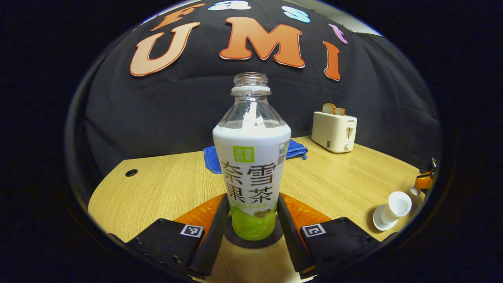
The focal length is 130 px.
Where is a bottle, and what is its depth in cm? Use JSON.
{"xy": [252, 133], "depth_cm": 8.0}
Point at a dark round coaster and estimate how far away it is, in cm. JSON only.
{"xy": [231, 235], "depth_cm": 13.7}
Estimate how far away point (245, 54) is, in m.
0.38
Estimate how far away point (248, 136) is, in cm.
7.9
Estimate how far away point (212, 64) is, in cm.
36.5
